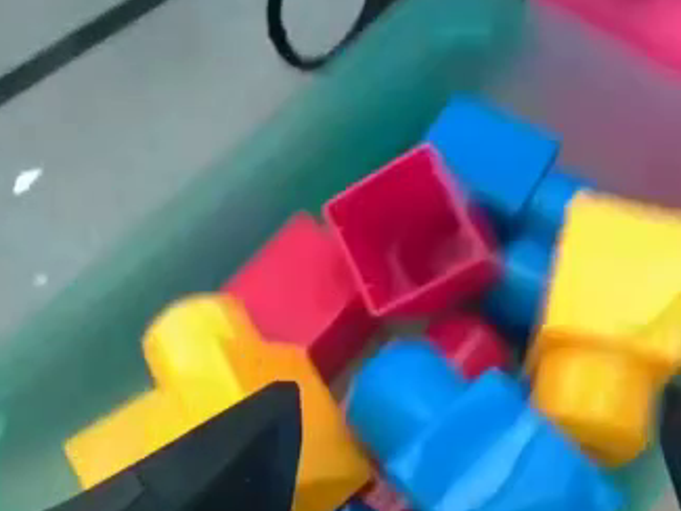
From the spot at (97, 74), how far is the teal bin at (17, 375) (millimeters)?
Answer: roughly 1378mm
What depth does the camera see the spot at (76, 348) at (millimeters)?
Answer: roughly 174mm
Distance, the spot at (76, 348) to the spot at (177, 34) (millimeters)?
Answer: roughly 1393mm
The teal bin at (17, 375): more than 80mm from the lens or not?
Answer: yes
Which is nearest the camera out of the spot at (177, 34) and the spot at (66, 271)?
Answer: the spot at (66, 271)
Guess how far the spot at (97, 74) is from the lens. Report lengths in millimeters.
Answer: roughly 1426mm
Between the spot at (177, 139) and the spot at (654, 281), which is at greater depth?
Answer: the spot at (177, 139)
